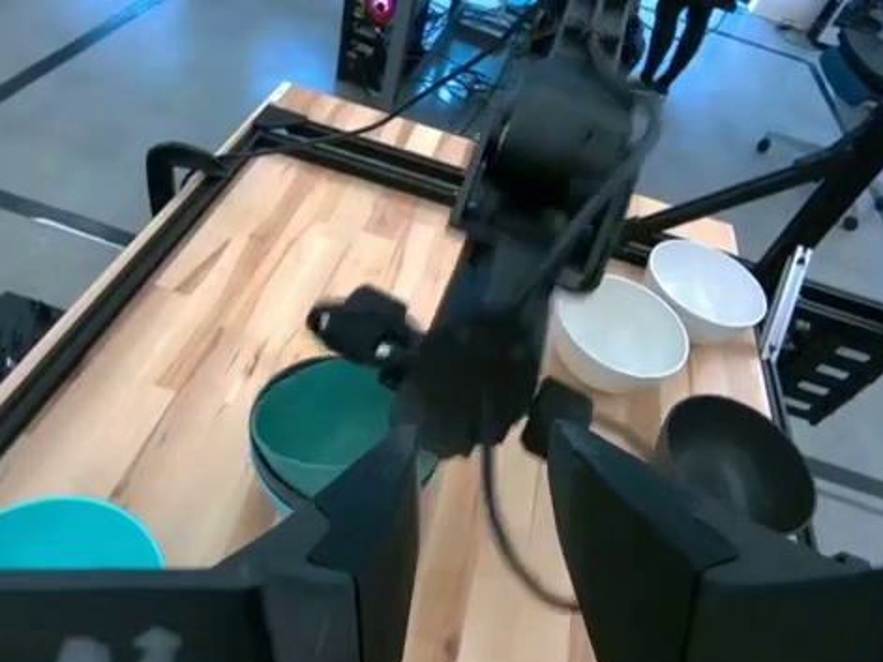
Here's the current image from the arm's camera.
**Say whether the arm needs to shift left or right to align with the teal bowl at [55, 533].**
Left

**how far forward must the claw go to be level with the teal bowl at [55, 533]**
25.2 centimeters

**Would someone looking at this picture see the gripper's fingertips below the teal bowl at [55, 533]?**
No

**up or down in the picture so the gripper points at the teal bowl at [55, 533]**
Down

